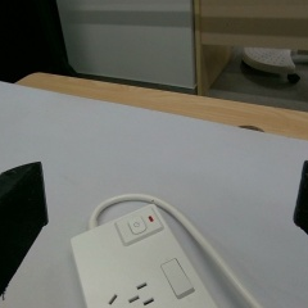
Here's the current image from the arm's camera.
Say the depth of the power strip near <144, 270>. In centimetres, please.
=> The depth is 21.9 cm.
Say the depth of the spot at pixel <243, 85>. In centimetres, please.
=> The depth is 173.4 cm.
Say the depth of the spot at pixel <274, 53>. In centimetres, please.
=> The depth is 180.0 cm.
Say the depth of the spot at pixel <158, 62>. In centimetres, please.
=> The depth is 158.1 cm.
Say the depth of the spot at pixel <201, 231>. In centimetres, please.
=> The depth is 26.8 cm.
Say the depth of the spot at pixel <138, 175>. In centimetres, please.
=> The depth is 33.8 cm.
